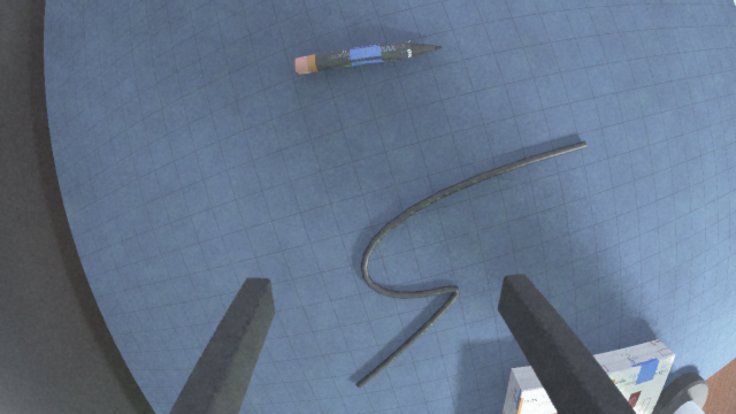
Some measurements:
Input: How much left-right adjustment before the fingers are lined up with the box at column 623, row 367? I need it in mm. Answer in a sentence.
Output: Seen from the wrist camera, the box at column 623, row 367 is offset from the fingertips by 190 millimetres to the right.
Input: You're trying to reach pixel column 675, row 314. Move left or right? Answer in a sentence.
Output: Pixel column 675, row 314 is positioned to the gripper's right.
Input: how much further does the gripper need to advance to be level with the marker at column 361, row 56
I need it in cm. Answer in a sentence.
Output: Only counting the approach direction, the marker at column 361, row 56 is forward of the fingertip plane by 10.0 centimetres.
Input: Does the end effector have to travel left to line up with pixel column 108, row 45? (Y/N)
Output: Y.
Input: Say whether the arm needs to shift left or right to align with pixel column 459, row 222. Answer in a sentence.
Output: The lateral correction needed for pixel column 459, row 222 is to the right.
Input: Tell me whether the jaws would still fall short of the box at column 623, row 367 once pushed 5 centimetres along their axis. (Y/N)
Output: N.
